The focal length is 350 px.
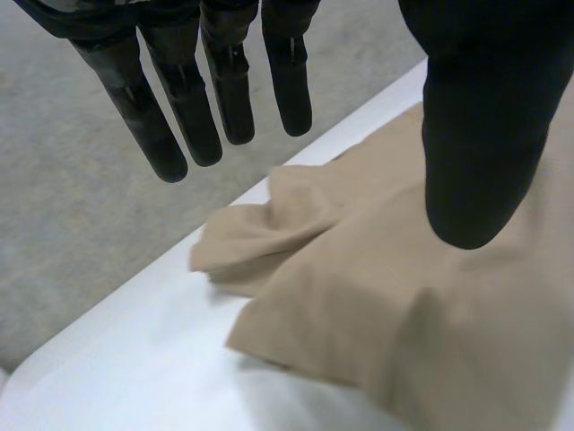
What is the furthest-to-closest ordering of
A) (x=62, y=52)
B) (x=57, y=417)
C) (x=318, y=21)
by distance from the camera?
1. (x=318, y=21)
2. (x=62, y=52)
3. (x=57, y=417)

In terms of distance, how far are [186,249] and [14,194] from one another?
30.6 centimetres

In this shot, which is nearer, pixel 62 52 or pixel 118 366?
pixel 118 366

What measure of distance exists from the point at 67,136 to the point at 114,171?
94mm

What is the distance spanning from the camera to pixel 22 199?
0.61 metres

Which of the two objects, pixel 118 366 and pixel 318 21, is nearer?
pixel 118 366

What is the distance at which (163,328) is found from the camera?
0.48 meters

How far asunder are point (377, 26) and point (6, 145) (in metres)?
0.82

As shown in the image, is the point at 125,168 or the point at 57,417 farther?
the point at 125,168

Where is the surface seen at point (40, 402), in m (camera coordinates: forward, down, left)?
(0.482, 0.254, 0.341)

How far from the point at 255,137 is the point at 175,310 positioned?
16.49 inches

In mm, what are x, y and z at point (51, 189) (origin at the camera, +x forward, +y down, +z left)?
(627, -51, 425)

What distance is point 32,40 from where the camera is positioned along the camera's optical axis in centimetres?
58.1

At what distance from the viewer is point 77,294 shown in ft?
2.21

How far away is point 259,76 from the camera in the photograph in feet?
2.48

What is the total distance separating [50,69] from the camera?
597mm

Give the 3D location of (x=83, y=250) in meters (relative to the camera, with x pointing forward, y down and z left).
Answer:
(0.666, 0.062, 0.388)

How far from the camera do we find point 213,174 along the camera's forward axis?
2.451 ft

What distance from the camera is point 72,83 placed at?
2.012 feet

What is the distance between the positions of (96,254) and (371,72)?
0.75m

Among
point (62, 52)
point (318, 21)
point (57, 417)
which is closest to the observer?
point (57, 417)

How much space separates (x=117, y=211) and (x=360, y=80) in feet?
2.07

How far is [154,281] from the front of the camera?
63.0 centimetres
